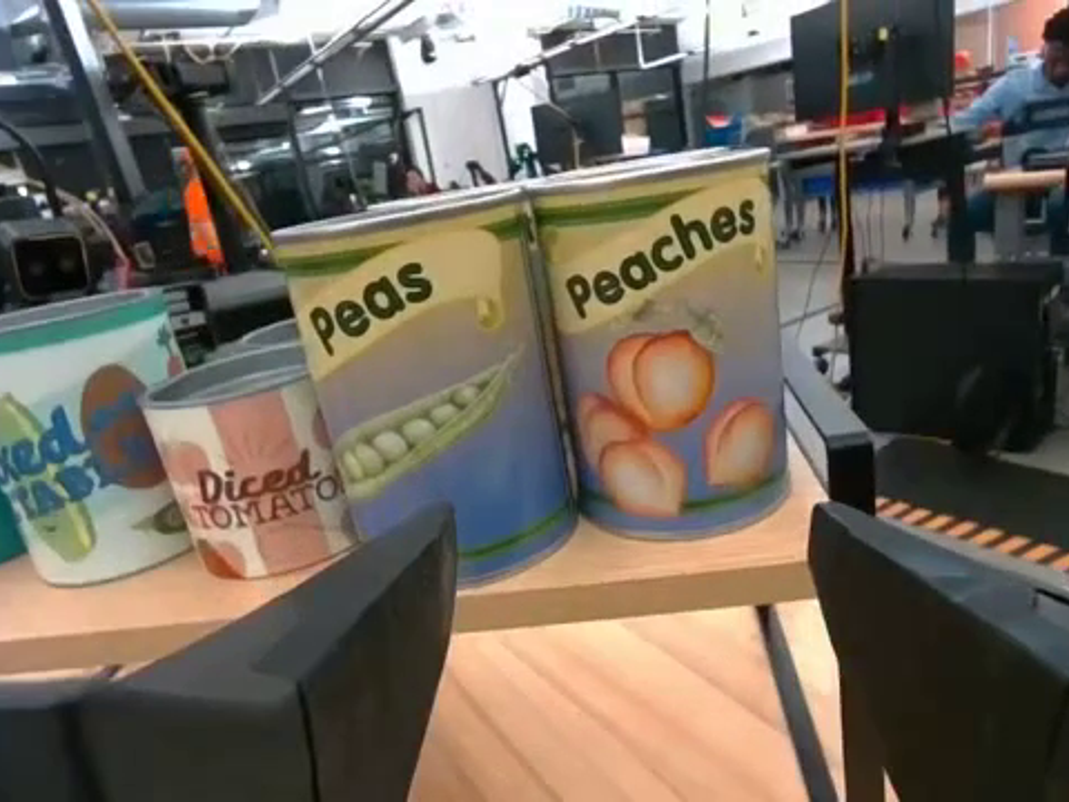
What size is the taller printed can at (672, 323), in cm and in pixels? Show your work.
True size ≈ 9.8 cm
Endpoints: (648, 167), (706, 534)
Apparent size = √((706 − 648)² + (534 − 167)²) = 372 px
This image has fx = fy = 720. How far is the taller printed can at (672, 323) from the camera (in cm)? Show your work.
Depth = focal length × true size ÷ apparent size = 720 × 9.8 ÷ 372 = 19.0 cm
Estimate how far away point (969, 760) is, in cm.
7.2
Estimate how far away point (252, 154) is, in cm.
491.0
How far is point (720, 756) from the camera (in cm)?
32.0
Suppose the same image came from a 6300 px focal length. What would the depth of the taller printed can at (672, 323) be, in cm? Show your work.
Depth = focal length × true size ÷ apparent size = 6300 × 9.8 ÷ 372 = 166.0 cm
